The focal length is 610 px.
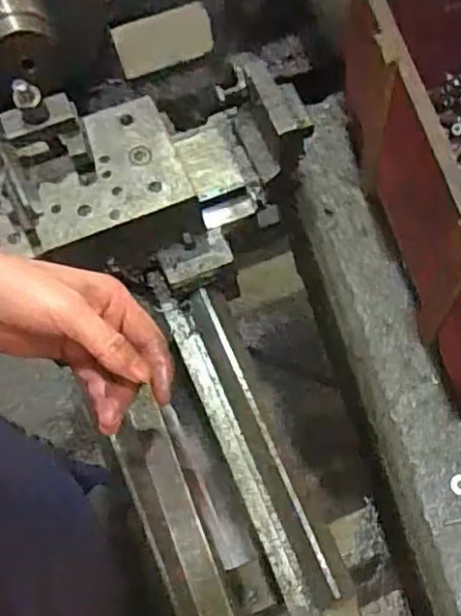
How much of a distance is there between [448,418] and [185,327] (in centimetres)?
25.9

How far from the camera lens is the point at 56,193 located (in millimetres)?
567

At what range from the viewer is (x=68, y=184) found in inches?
22.41

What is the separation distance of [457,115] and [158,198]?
29.8 centimetres

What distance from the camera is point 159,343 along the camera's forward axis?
40.1cm

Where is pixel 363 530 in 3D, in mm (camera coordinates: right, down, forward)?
(141, 238, 599)

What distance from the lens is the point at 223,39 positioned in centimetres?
83.0

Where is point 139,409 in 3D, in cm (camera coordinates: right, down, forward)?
(-7.0, 8.9, 51.2)

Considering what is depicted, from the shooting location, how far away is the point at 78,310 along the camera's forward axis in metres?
0.36

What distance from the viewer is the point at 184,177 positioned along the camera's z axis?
556mm

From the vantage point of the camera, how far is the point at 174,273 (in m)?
0.58

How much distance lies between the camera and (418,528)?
487mm

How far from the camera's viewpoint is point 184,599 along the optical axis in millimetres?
456

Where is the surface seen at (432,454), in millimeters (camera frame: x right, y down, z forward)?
(183, 134, 512)
